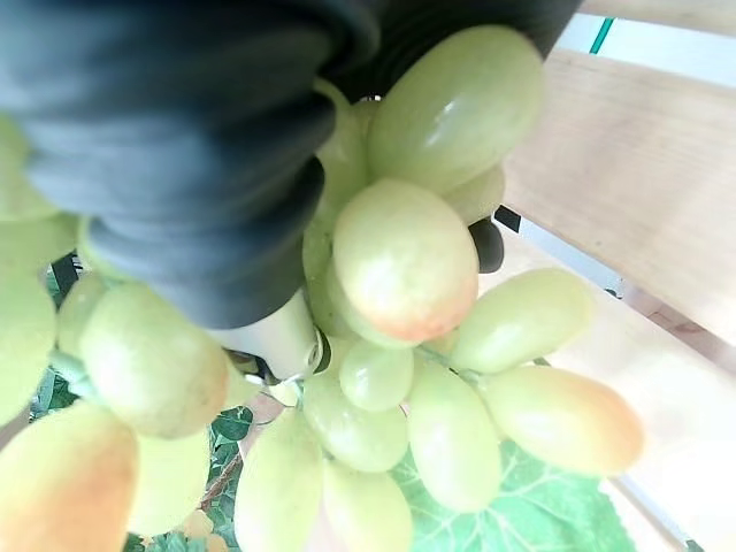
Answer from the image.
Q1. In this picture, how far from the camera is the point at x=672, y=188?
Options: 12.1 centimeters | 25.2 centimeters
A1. 12.1 centimeters

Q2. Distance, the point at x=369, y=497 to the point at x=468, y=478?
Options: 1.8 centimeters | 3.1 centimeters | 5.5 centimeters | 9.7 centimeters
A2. 3.1 centimeters

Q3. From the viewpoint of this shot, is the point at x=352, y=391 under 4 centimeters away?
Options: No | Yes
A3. No

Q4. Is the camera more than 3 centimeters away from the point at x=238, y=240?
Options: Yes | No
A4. Yes

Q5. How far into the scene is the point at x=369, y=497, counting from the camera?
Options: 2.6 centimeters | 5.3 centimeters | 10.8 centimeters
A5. 10.8 centimeters

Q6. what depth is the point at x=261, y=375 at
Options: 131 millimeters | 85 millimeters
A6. 85 millimeters

